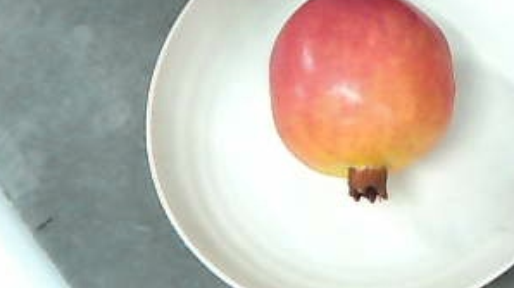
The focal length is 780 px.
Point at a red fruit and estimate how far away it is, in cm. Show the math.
Position in the image: (361, 62)
Edge pixels: (282, 31), (438, 139)
Span in the image = √((438 - 282)² + (139 - 31)²) = 190 px
True span ≈ 7.5 cm
Distance from the camera = focal length × true span / span in the image = 780 × 7.5 / 190 = 30.8 cm
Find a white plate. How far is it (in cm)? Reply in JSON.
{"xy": [276, 226], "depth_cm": 35.6}
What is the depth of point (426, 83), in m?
0.301
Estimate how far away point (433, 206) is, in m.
0.348
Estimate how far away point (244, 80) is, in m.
0.380
